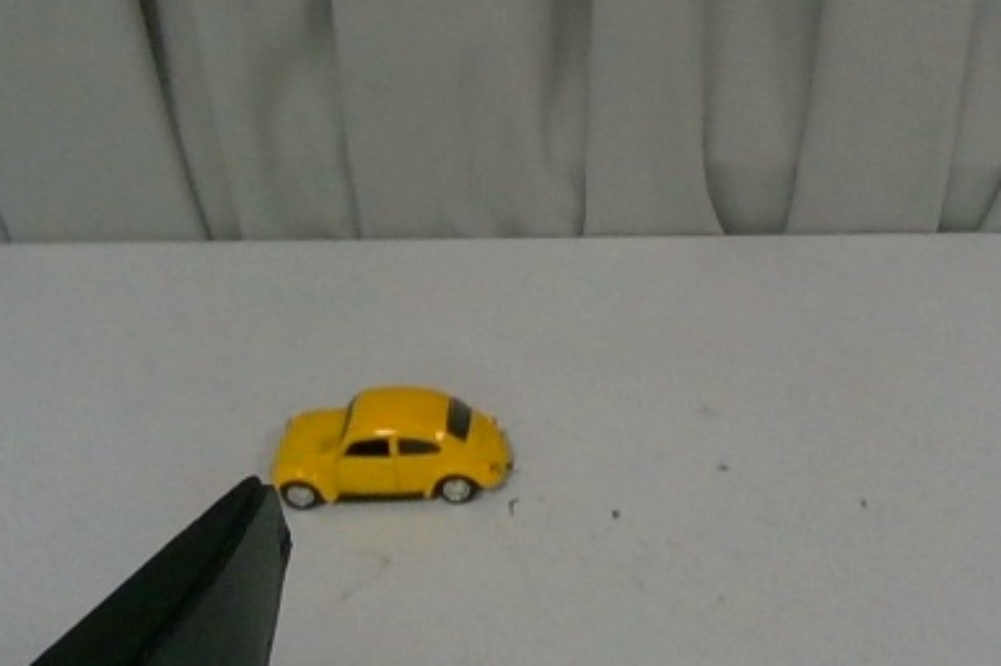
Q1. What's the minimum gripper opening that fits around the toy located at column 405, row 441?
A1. 0.046 metres

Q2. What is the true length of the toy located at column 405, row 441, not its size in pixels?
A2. 0.098 metres

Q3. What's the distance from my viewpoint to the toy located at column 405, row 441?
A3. 0.430 metres

